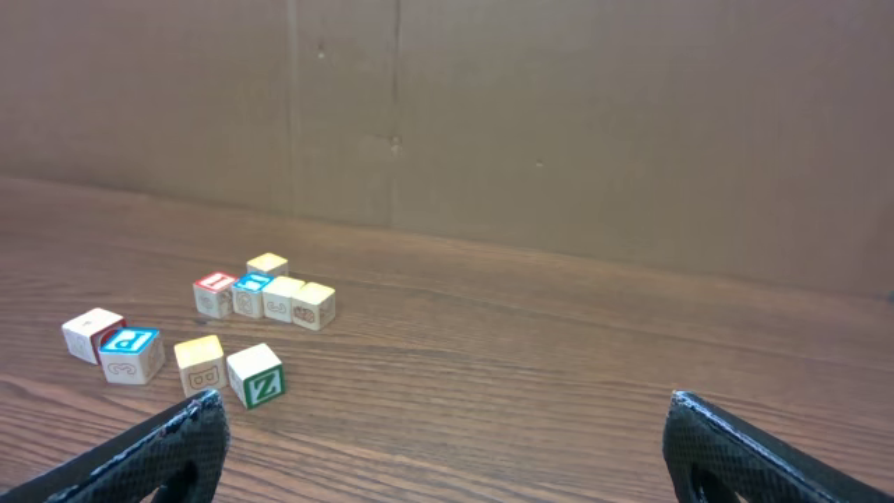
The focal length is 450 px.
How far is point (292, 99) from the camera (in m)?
0.60
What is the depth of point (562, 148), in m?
0.57
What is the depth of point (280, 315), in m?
0.43
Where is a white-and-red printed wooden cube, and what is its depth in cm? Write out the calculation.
Position in the image: (213, 292)
Edge pixels: (209, 315), (217, 272)
Apparent span = √((217 - 209)² + (315 - 272)²) = 44 px
Physical span ≈ 4.1 cm
Depth = focal length × physical span / apparent span = 450 × 4.1 / 44 = 41.9 cm
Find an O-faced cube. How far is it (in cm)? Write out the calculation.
Position in the image: (132, 351)
Edge pixels: (132, 327), (132, 383)
Apparent span = 383 - 327 = 56 px
Physical span ≈ 4.2 cm
Depth = focal length × physical span / apparent span = 450 × 4.2 / 56 = 33.8 cm
